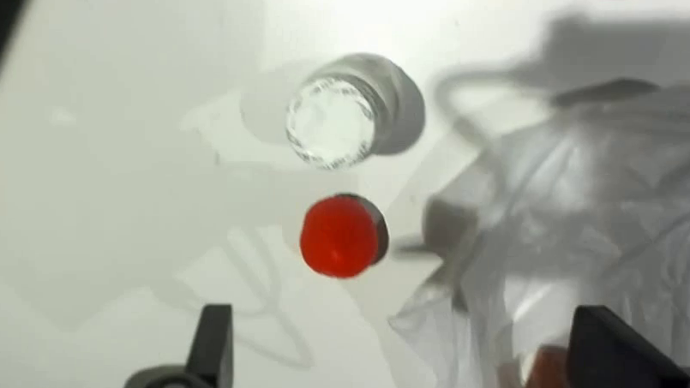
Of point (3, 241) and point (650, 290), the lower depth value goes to point (650, 290).
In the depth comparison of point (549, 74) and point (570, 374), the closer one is point (570, 374).
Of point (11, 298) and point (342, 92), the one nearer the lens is point (342, 92).
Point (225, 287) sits 16.5 inches from the camera.
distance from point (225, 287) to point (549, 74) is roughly 9.3 inches
